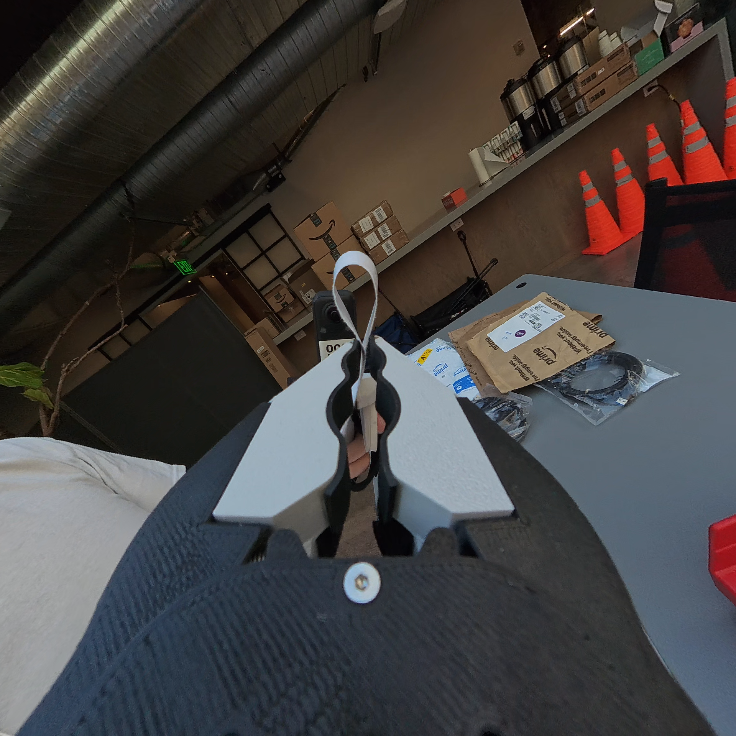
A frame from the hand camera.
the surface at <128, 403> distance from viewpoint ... 2.96 meters
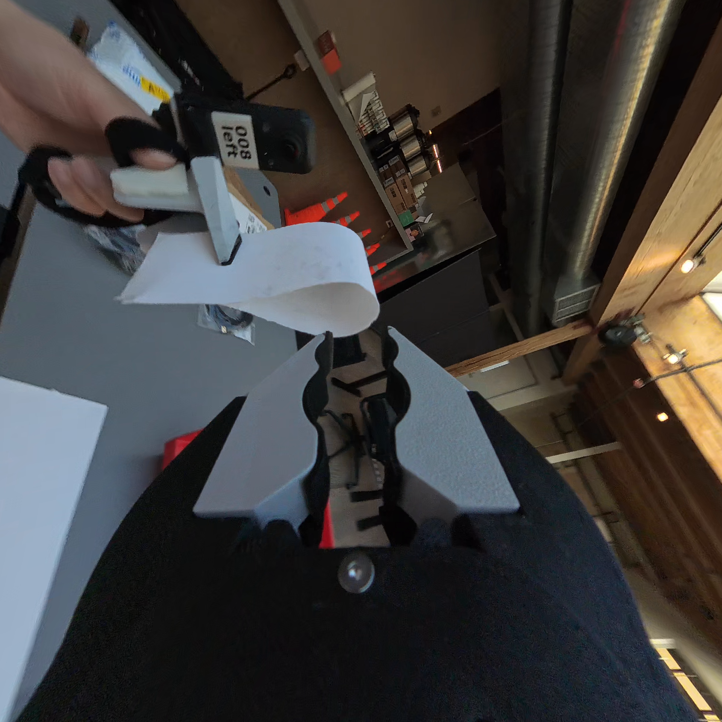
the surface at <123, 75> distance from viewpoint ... 0.57 meters
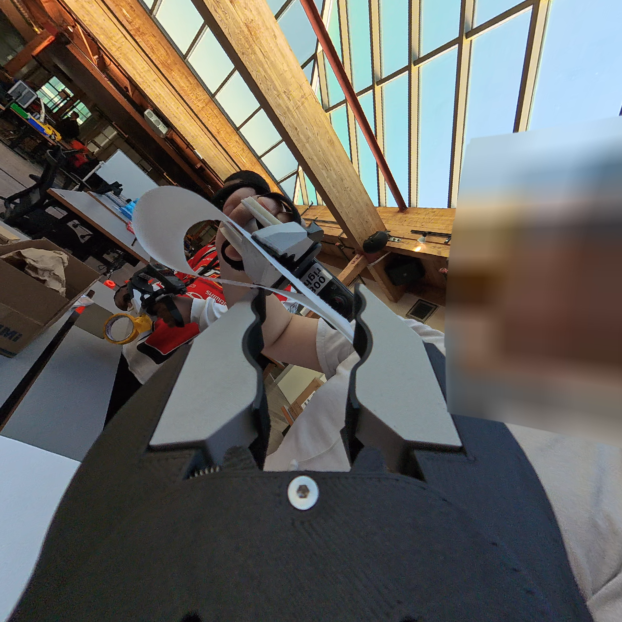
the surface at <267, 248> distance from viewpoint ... 0.17 meters
